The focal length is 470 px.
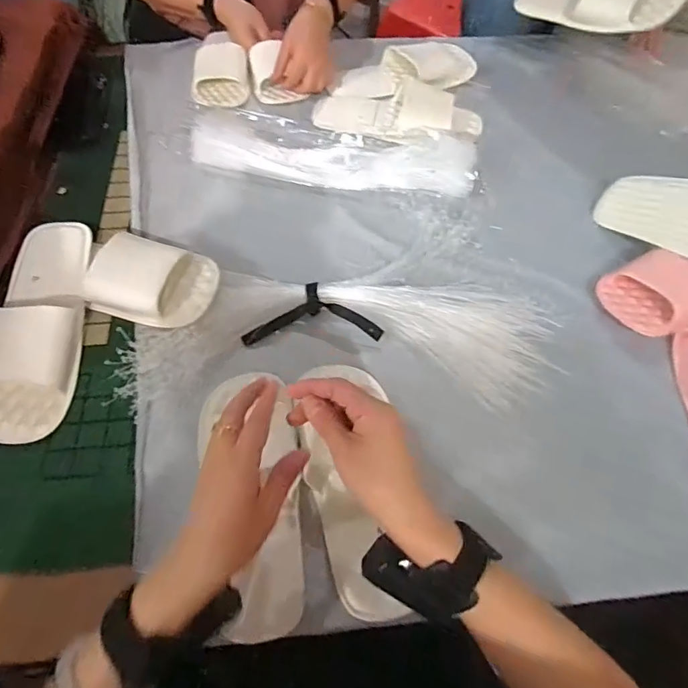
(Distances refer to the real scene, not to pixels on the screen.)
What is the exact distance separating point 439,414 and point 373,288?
0.542 feet

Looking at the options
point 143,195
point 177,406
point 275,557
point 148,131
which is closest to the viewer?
point 275,557

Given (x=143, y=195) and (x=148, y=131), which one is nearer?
(x=143, y=195)

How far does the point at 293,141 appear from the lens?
69.8 cm

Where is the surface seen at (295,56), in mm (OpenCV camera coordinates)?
(-80, -467, 737)

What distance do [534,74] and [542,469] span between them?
814 millimetres

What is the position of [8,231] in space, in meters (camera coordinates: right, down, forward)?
(-0.404, -0.135, 0.538)

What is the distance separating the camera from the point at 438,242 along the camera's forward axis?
62.6cm

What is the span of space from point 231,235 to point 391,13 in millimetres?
1118

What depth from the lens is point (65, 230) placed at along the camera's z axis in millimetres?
555

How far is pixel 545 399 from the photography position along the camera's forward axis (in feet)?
1.737

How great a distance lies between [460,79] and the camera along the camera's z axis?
2.806 feet

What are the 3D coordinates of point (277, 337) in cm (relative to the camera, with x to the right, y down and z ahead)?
(-8.0, -0.9, 54.9)

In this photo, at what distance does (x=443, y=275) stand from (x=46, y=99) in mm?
634

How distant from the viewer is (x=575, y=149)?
0.929 m

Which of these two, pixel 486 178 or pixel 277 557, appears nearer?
pixel 277 557

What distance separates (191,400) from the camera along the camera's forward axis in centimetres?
49.9

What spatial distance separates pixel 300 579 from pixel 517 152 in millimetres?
675

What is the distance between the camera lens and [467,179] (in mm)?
675

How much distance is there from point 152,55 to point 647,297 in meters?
0.901

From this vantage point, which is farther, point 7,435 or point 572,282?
point 572,282

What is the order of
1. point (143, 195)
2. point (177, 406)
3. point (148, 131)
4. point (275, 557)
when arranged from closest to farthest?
point (275, 557), point (177, 406), point (143, 195), point (148, 131)

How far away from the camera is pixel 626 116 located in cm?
84.8
